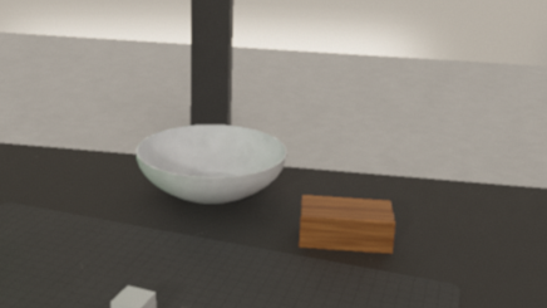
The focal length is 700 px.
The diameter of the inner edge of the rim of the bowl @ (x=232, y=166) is 14.4 centimetres.
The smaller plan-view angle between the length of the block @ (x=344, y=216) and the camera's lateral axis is 4°.
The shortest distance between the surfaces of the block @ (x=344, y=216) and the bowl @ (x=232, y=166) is 4.0 centimetres.
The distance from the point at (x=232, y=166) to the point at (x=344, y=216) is 18.7 centimetres.
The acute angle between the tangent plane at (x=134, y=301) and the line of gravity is 88°.
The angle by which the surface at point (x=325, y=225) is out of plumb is 0°.
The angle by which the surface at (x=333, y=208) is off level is 0°.
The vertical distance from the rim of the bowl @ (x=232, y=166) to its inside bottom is 4.0 centimetres.
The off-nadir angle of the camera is 69°.
